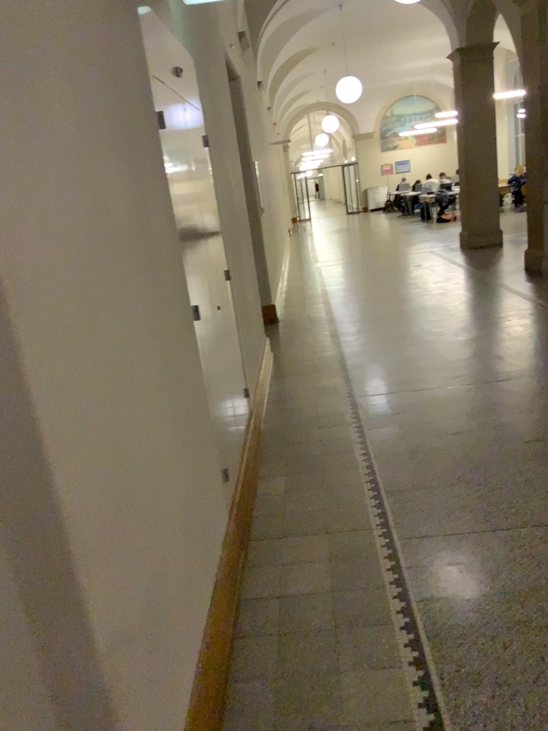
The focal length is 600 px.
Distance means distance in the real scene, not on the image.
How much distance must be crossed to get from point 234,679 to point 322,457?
5.35ft

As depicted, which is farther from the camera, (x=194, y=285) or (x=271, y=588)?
(x=194, y=285)

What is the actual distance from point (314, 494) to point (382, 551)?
60 centimetres

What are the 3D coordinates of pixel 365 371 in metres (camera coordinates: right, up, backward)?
(0.73, -0.11, -4.74)

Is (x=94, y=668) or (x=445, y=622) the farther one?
(x=445, y=622)

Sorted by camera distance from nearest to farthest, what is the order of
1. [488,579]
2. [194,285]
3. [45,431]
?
[45,431] → [488,579] → [194,285]

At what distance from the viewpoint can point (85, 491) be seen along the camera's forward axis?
114 centimetres

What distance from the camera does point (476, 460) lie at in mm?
3160

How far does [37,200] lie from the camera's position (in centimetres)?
106

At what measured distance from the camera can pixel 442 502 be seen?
2.80 metres

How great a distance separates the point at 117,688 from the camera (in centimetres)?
123

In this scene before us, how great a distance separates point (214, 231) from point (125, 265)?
1.25m

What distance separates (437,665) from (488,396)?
237 cm

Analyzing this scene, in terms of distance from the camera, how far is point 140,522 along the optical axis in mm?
1437

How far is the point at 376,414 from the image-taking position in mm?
3916

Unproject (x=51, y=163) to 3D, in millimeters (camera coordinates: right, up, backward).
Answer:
(-418, 368, -1143)

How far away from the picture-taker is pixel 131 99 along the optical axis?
186cm

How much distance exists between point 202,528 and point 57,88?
4.69 ft

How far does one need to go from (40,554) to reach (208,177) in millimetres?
2199

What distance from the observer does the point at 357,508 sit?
286cm

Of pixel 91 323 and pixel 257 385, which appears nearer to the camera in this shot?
pixel 91 323

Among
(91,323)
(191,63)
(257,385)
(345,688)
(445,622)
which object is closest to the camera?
(91,323)

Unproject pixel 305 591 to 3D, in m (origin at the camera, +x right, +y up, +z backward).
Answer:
(0.13, -0.90, -2.32)
